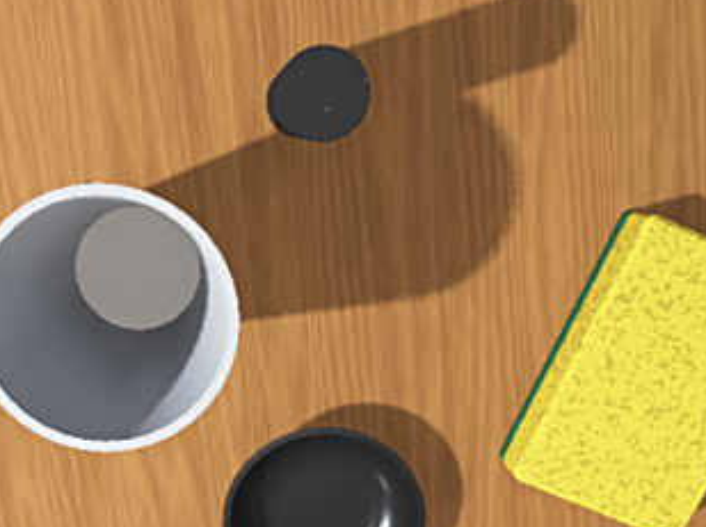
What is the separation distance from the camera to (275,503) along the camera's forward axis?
0.37 m

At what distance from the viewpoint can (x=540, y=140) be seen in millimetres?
369

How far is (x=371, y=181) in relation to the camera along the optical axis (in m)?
0.36

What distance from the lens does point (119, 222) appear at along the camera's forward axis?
0.35 m

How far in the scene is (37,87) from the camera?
34.0 cm

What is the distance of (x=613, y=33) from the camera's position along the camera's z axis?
0.37m

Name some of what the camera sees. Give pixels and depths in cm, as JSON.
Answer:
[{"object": "cup", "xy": [101, 318], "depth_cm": 35.1}, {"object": "sponge", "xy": [656, 373], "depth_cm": 36.4}, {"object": "bowl", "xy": [323, 521], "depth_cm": 37.8}, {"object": "cylinder", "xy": [318, 94], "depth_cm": 27.1}]

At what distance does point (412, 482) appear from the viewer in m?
0.36
